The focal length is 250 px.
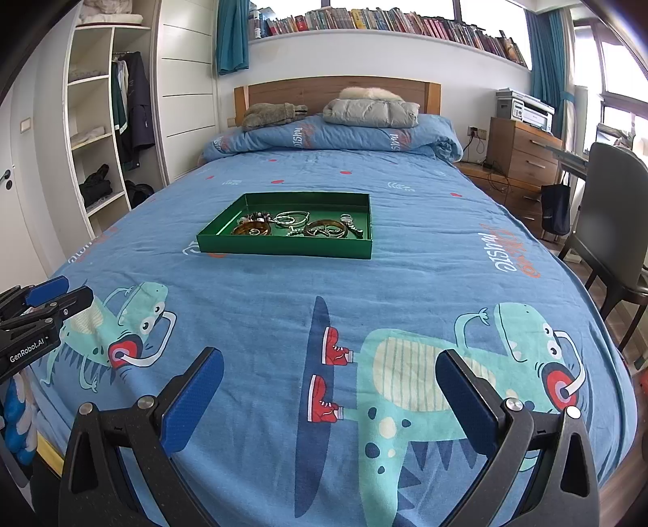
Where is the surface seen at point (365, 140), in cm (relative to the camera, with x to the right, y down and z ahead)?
(19.6, -75.5, 122.5)

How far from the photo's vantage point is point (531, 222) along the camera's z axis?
1.419m

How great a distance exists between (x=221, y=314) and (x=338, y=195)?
373 millimetres

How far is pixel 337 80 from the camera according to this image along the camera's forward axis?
4.585ft

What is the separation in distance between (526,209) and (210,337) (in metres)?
2.019

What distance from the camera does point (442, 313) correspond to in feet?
0.938

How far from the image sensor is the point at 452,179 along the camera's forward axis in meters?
0.880

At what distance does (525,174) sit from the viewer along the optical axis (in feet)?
4.100

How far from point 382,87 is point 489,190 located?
1045 millimetres

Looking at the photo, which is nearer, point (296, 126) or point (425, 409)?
point (425, 409)

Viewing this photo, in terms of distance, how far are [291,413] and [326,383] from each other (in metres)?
0.045

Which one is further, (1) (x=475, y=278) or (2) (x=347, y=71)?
(2) (x=347, y=71)

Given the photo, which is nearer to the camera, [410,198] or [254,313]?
[254,313]

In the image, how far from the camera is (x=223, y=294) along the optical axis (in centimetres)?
32.4

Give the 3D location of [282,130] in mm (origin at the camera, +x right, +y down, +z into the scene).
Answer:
(-278, -851, 1261)

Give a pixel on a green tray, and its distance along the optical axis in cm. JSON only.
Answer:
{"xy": [283, 246], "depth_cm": 38.4}

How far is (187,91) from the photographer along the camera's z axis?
47.90 inches

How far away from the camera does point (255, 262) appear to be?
379mm
